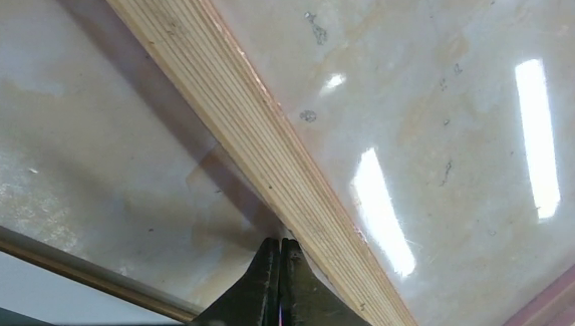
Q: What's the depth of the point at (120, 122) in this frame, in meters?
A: In camera coordinates, the point at (120, 122) has a depth of 0.113 meters.
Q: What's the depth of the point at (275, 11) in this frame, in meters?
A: In camera coordinates, the point at (275, 11) has a depth of 0.120 meters.
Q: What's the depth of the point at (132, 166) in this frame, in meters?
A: In camera coordinates, the point at (132, 166) has a depth of 0.119 meters.
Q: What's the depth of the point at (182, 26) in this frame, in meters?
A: In camera coordinates, the point at (182, 26) has a depth of 0.099 meters.
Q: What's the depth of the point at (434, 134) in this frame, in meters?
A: In camera coordinates, the point at (434, 134) has a depth of 0.161 meters.
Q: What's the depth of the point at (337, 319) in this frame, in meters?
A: In camera coordinates, the point at (337, 319) has a depth of 0.079 meters.
